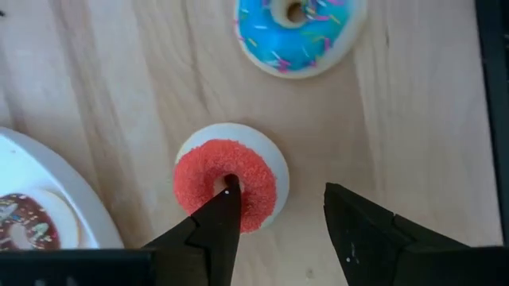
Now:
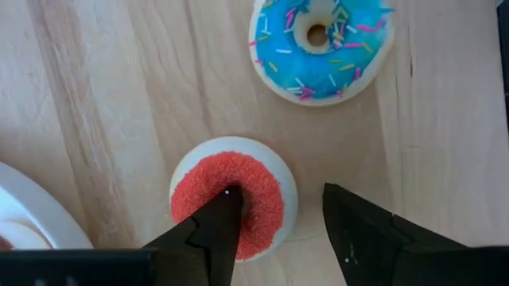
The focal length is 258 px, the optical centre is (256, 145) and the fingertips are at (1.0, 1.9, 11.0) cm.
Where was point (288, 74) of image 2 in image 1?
[265, 48]
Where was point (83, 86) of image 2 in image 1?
[95, 68]
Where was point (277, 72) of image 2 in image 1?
[256, 47]
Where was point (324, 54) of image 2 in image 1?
[298, 28]
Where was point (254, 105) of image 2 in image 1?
[243, 82]
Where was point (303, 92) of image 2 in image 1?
[280, 64]
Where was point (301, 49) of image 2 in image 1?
[277, 25]
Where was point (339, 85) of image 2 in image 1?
[311, 56]
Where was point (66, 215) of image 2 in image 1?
[87, 187]
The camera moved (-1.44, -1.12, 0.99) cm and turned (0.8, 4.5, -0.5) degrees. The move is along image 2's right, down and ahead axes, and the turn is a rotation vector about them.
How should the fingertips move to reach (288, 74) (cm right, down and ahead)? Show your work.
Match in image 1: (265, 48)
Lens distortion: small
With the camera's turn undone = (265, 48) rotated by (-0.8, -4.5, 0.5) degrees = (246, 52)
Parallax in x = 246 − 288 = -42 px
Pixels from centre = 246 − 256 = -10 px
Depth = (focal length × move right − pixels from centre × move ahead) ÷ parallax = (258 × (-1.44) − (-10) × 0.99) ÷ (-42) = (-371.52 − (-9.9)) ÷ (-42) = -361.62 ÷ (-42) = 8.6 cm
Right of the camera = (x − centre x) × depth ÷ focal length = (288 − 256) × 8.6 ÷ 258 = 1.1 cm
Down from the camera = (y − centre y) × depth ÷ focal length = (74 − 145) × 8.6 ÷ 258 = -2.4 cm
Offset = (right, down, depth) − fingertips = (1.1, -2.4, 8.6) − (1.0, 1.9, 11.0) = (0.1, -4.3, -2.4) cm
Between the fingers? no
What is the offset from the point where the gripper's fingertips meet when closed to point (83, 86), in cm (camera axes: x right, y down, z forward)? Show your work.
Match in image 1: (95, 68)
Lens distortion: small
With the camera's turn undone = (95, 68) rotated by (-0.8, -4.5, 0.5) degrees = (67, 66)
Parallax in y = 66 − 86 = -20 px
Pixels from centre = 66 − 145 = -79 px
Depth = (focal length × move down − pixels from centre × move ahead) ÷ parallax = (258 × (-1.12) − (-79) × 0.99) ÷ (-20) = (-288.96 − (-78.21)) ÷ (-20) = -210.75 ÷ (-20) = 10.5 cm
Right of the camera = (x − centre x) × depth ÷ focal length = (83 − 256) × 10.5 ÷ 258 = -7.0 cm
Down from the camera = (y − centre y) × depth ÷ focal length = (86 − 145) × 10.5 ÷ 258 = -2.4 cm
Offset = (right, down, depth) − fingertips = (-7.0, -2.4, 10.5) − (1.0, 1.9, 11.0) = (-8.0, -4.3, -0.5) cm
Between the fingers? no
